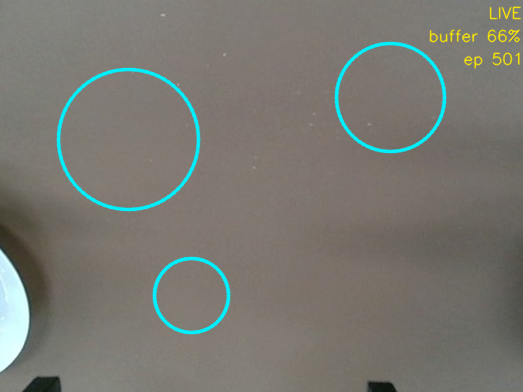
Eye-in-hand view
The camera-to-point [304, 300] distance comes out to 56.4 cm.
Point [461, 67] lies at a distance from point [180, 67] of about 25.6 cm.
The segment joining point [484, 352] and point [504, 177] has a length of 20.4 cm.
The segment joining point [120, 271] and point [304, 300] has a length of 20.3 cm.
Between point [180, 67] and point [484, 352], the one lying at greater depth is point [484, 352].
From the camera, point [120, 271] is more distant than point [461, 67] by 9.2 cm.
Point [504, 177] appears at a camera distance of 50.5 cm.
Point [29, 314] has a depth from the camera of 55.2 cm.
